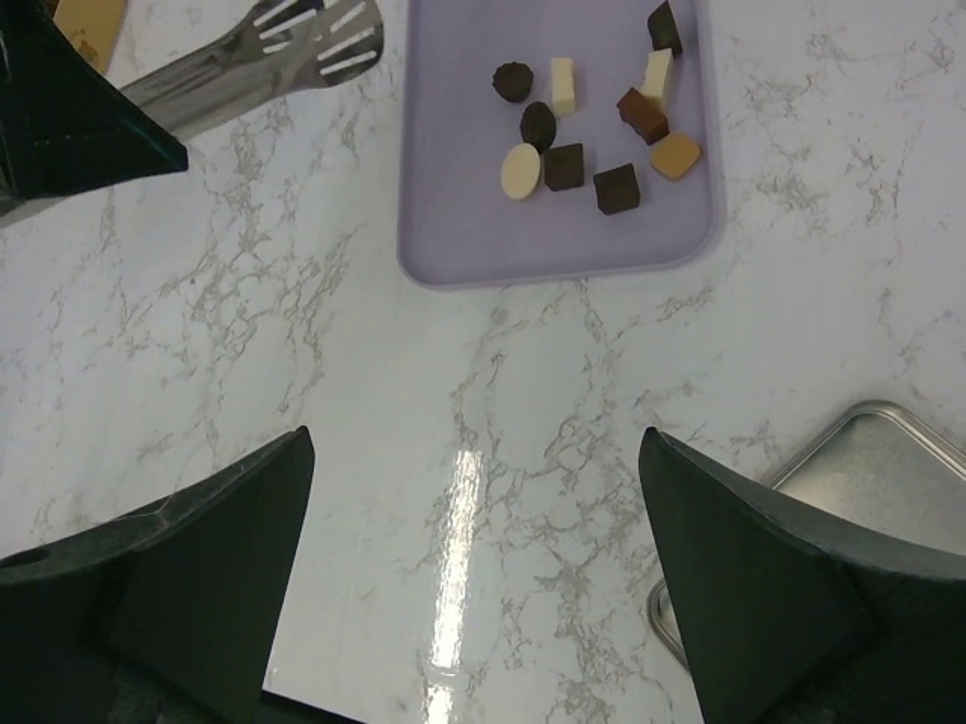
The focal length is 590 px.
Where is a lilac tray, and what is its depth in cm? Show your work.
Position in the image: (464, 234)
Edges: (403, 143), (716, 143)
Size in pixels = 716 - 403 = 313 px
Physical size: about 22.9 cm
Depth = focal length * physical size / size in pixels = 590 * 22.9 / 313 = 43.2 cm
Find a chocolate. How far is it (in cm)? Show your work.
Position in the image: (639, 112)
Edges: (622, 96), (662, 136)
Size in pixels = sqrt((662 - 622)^2 + (136 - 96)^2) = 57 px
Physical size: about 3.7 cm
Depth = focal length * physical size / size in pixels = 590 * 3.7 / 57 = 38.3 cm
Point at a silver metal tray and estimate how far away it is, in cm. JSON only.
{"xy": [880, 468], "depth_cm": 32.0}
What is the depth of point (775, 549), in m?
0.081
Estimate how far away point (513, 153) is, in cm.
41.4
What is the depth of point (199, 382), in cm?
48.4
